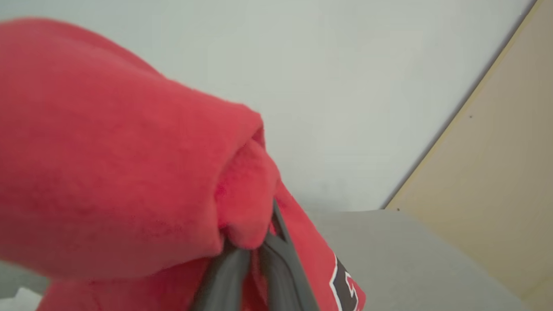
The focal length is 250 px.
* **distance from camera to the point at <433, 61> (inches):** 27.7
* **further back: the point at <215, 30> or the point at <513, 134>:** point at <513, 134>
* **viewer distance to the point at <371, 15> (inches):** 21.9
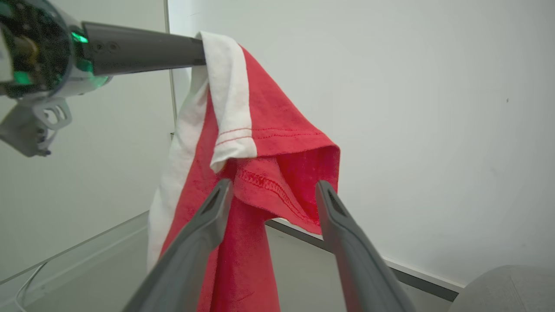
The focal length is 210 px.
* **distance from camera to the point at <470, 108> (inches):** 18.5
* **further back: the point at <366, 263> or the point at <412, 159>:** point at <412, 159>
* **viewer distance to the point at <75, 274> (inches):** 25.4
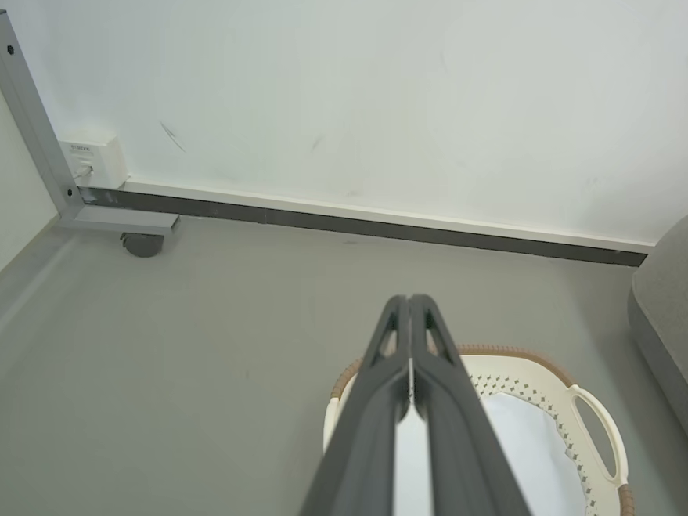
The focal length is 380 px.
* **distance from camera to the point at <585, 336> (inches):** 26.3
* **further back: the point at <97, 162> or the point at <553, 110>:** point at <97, 162>
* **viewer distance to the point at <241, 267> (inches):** 29.8
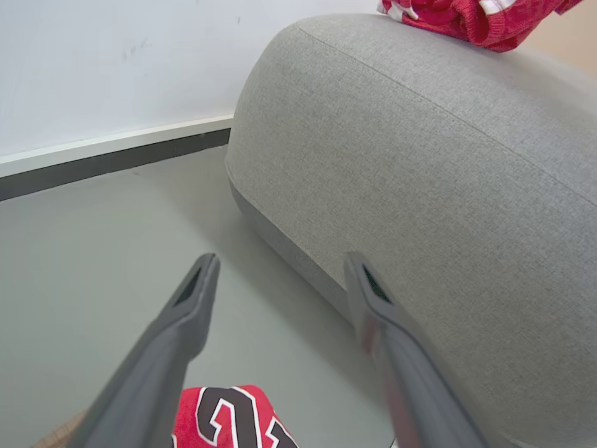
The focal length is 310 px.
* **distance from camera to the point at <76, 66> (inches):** 15.8
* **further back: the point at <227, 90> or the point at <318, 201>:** point at <227, 90>
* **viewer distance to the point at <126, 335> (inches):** 14.1
